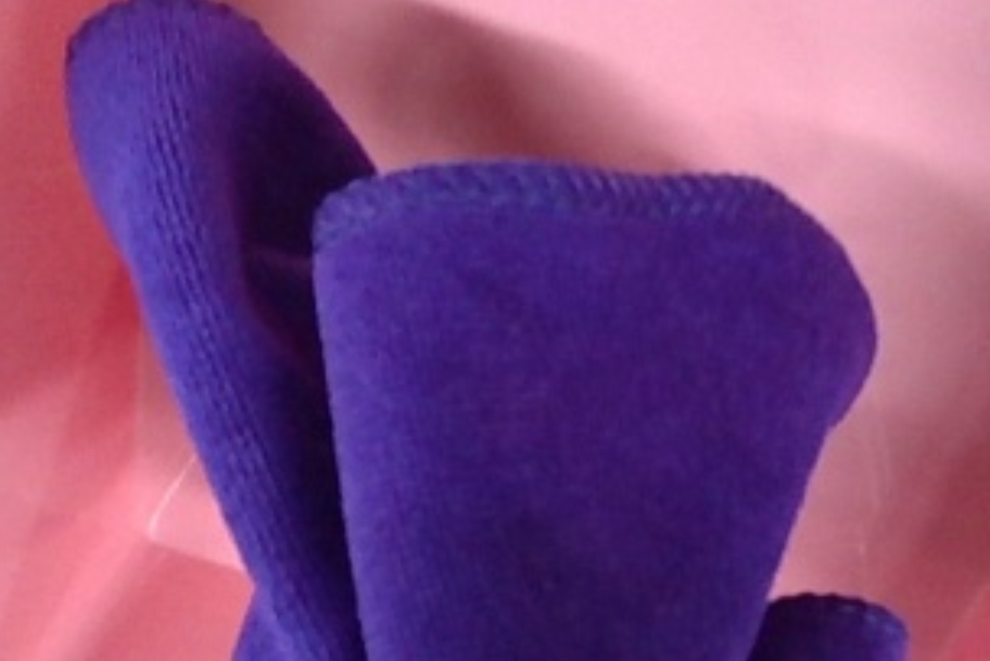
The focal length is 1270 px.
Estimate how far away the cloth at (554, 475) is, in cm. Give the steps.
Physical span ≈ 7.6 cm
Opposite edges: (242, 550), (847, 406)
Span in the image = sqrt((847 - 242)^2 + (550 - 406)^2) = 622 px
Depth = focal length * physical span / span in the image = 1270 * 7.6 / 622 = 15.5 cm
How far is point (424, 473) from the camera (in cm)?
14.1
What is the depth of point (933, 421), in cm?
29.1
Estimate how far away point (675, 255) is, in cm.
15.1
